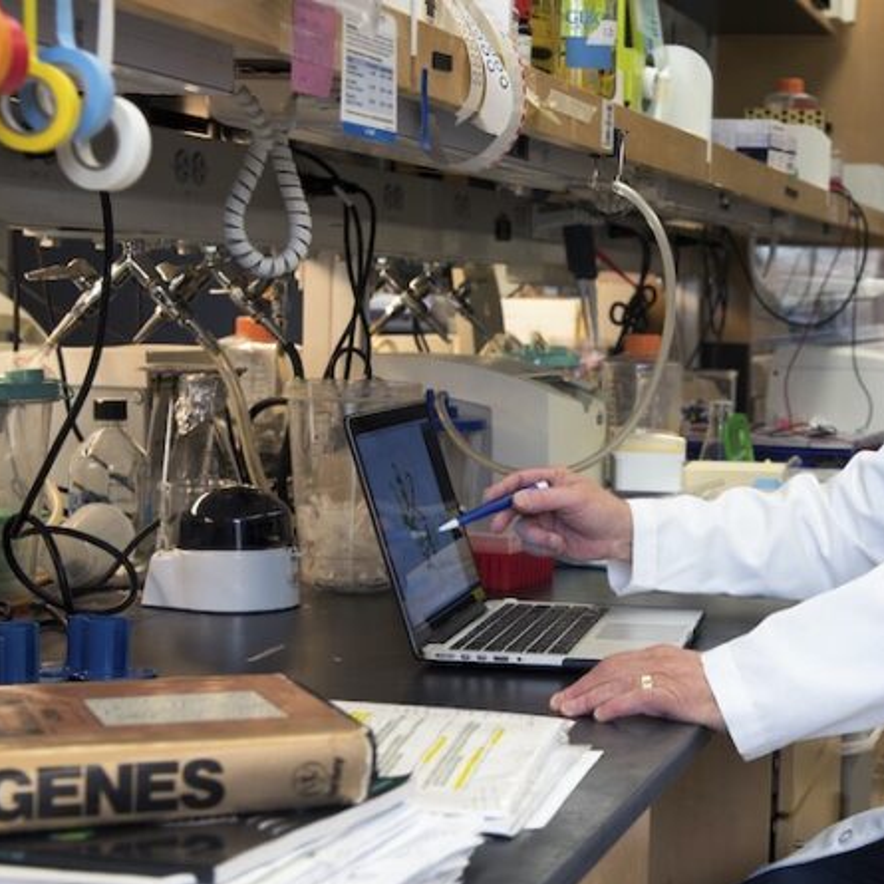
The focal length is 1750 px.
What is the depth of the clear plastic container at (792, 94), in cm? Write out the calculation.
Opposite edges: (764, 103), (820, 104)
Physical size: about 12.5 cm
Size in the image = sqrt((820 - 764)^2 + (104 - 103)^2) = 56 px
Distance from the camera = focal length * physical size / size in the image = 1750 * 12.5 / 56 = 390.6 cm
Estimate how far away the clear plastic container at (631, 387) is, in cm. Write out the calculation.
Opposite edges: (600, 394), (683, 394)
Physical size: about 15.5 cm
Size in the image = 683 - 600 = 83 px
Distance from the camera = focal length * physical size / size in the image = 1750 * 15.5 / 83 = 326.8 cm
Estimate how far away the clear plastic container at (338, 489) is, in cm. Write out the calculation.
Opposite edges: (355, 380), (355, 592)
Physical size: about 26.6 cm
Size in the image = 592 - 380 = 212 px
Distance from the camera = focal length * physical size / size in the image = 1750 * 26.6 / 212 = 219.6 cm
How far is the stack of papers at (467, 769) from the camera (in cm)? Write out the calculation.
Opposite edges: (365, 726), (599, 751)
Physical size: about 17.9 cm
Size in the image = sqrt((599 - 365)^2 + (751 - 726)^2) = 235 px
Distance from the camera = focal length * physical size / size in the image = 1750 * 17.9 / 235 = 133.3 cm
